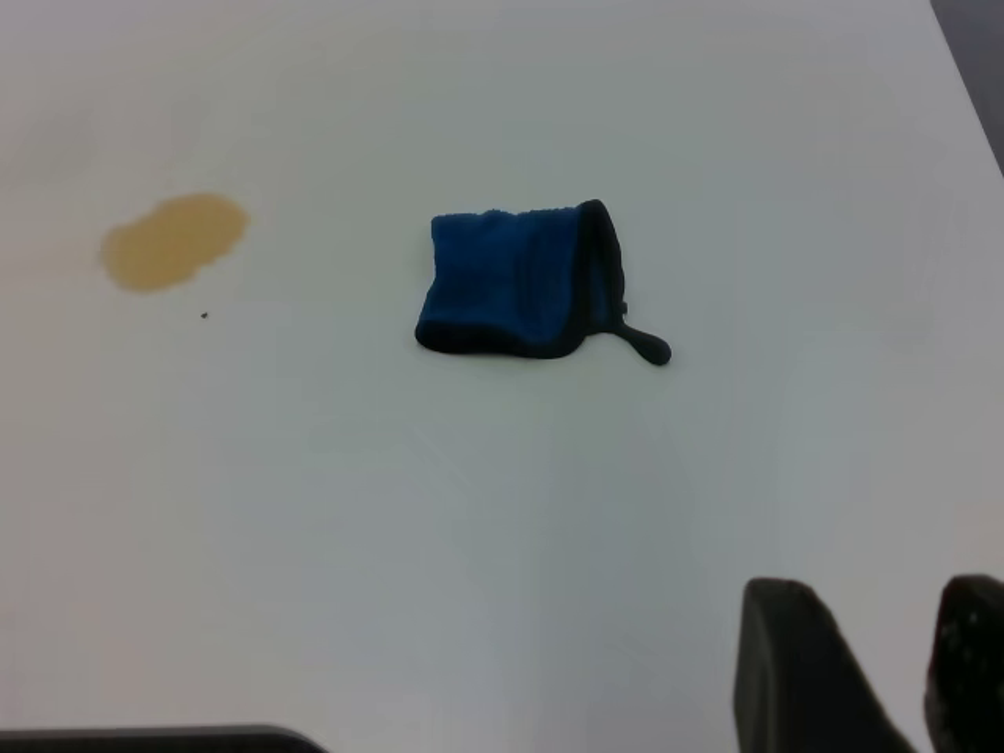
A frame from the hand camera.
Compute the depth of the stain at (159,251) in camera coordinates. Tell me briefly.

From where the picture was taken, the stain at (159,251) is about 0.614 metres away.

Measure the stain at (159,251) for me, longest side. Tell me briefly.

The estimated length of the stain at (159,251) is 0.092 metres.

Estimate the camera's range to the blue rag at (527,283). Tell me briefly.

Seen from the camera, the blue rag at (527,283) lies at a depth of 0.576 metres.

